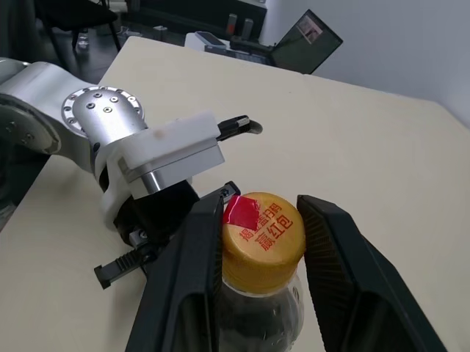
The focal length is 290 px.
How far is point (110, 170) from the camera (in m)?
0.17
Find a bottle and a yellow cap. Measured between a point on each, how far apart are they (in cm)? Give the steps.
Bottle: at (260, 304), depth ≈ 9.1 cm
Yellow cap: at (261, 257), depth ≈ 7.8 cm
Offset across the image ≈ 1.9 cm
Depth offset = 9.1 - 7.8 = 1.3 cm
Total distance = sqrt(offset across the image^2 + depth offset^2) = sqrt(1.9^2 + 1.3^2) = 2.3 cm
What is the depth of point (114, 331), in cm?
19.4
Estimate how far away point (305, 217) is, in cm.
9.2
